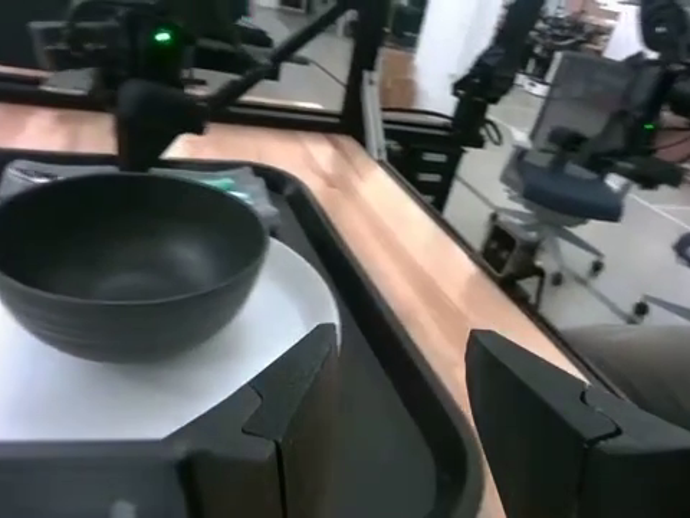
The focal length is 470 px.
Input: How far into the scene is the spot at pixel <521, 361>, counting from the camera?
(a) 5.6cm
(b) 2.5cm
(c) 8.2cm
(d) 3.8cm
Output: (c)
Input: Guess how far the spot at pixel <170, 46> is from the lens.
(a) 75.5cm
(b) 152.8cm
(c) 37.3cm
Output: (c)
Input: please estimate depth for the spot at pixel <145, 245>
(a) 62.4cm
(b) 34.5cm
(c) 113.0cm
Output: (b)
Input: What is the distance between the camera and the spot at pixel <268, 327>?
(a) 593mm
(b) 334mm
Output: (b)
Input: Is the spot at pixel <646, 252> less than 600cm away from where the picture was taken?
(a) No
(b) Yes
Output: (b)
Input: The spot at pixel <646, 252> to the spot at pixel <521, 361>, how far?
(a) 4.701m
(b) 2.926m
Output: (b)
